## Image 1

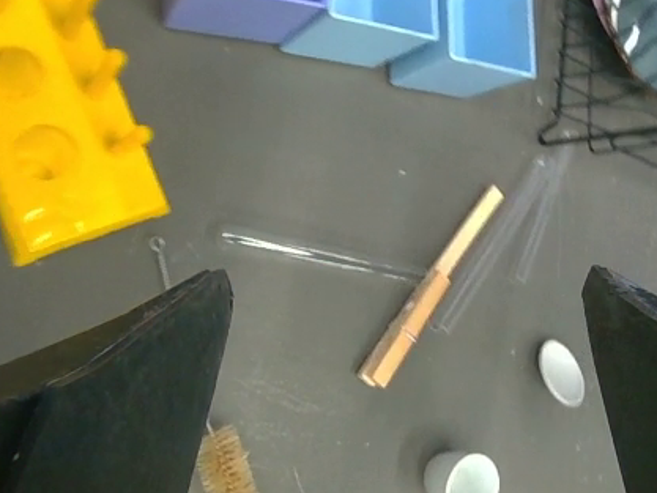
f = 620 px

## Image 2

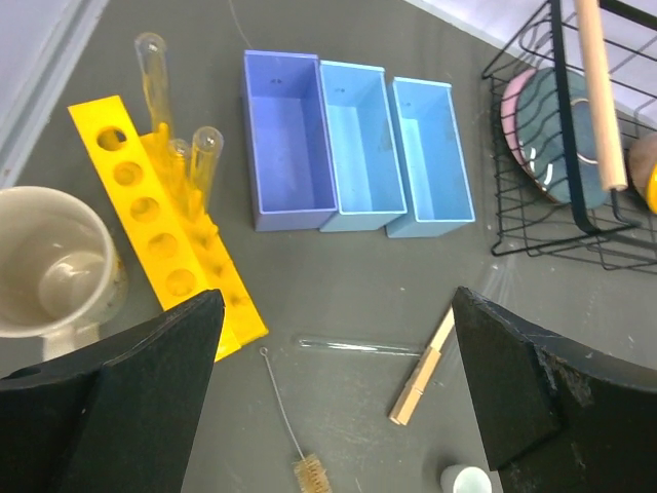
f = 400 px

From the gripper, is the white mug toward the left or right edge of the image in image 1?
Right.
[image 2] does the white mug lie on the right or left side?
Left.
